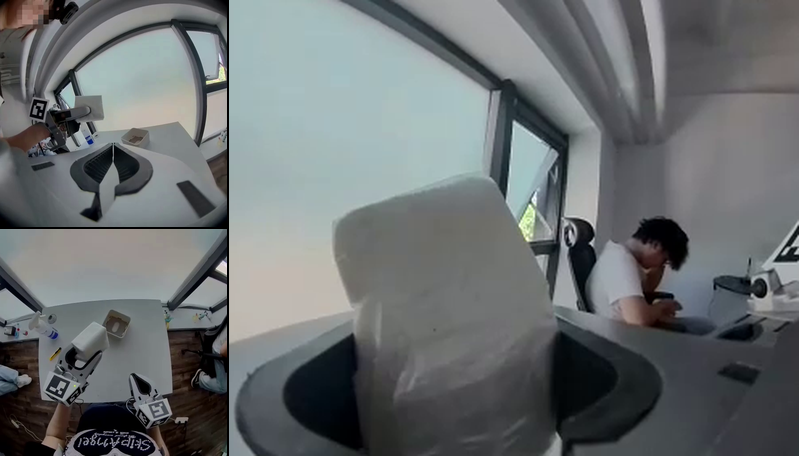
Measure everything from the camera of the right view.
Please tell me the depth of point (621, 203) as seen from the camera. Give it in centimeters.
254.1 centimeters
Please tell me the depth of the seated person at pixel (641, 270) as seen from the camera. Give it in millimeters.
1180 millimeters
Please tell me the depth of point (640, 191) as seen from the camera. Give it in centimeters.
244.7 centimeters
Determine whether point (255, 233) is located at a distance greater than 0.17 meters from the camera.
yes
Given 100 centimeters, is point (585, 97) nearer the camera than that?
no
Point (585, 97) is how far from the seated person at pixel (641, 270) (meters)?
1.045 meters
